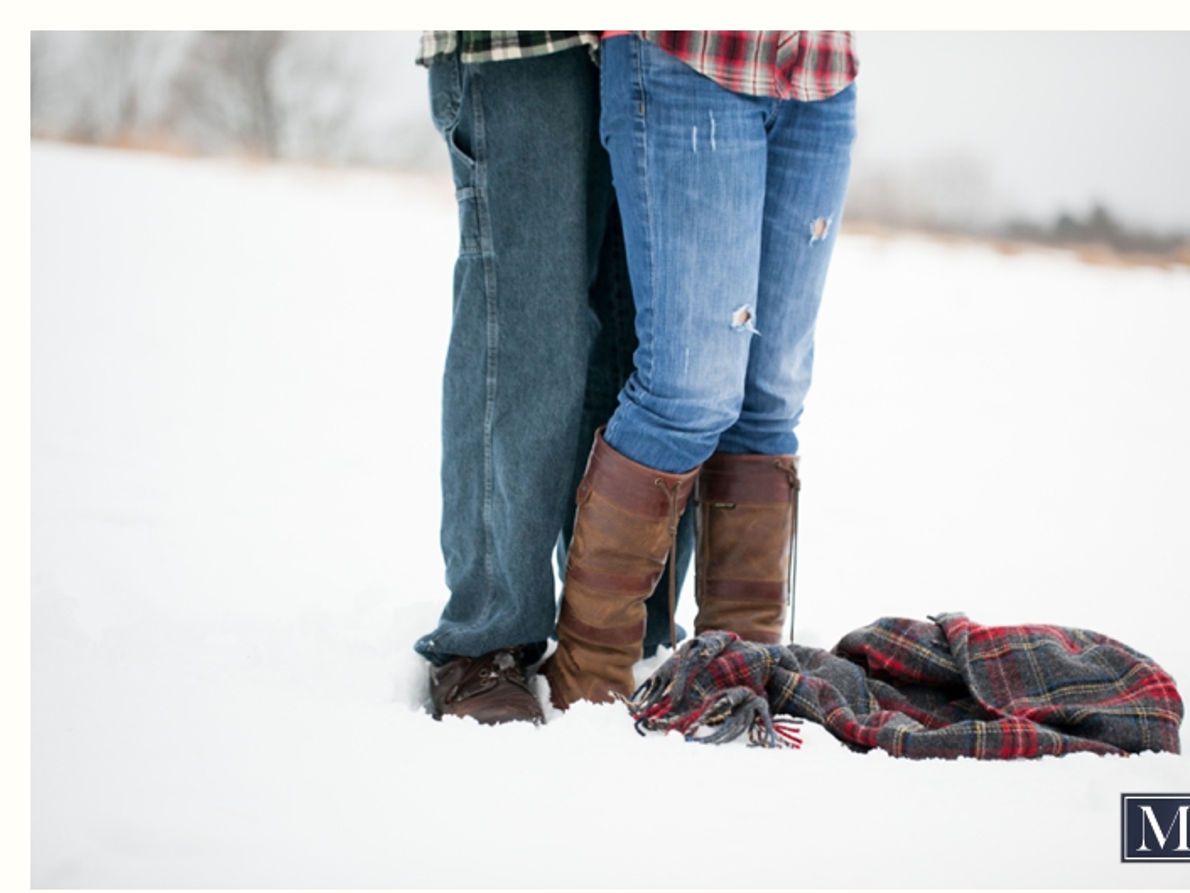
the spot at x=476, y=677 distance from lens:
2.3 m
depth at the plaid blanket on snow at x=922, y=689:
2.3 m
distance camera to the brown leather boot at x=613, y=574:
2.3 m
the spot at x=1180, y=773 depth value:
2.0 m
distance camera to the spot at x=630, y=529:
2.3 m
